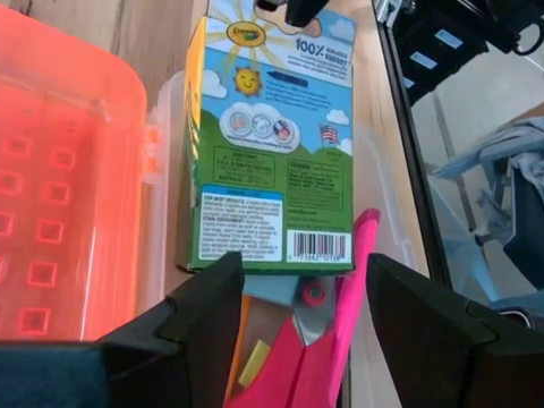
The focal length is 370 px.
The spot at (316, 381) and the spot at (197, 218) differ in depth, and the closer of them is the spot at (197, 218).
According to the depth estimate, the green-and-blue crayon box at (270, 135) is 0.154 meters from the camera.
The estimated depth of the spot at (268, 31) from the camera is 0.160 meters.
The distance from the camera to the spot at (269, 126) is 0.154 meters.
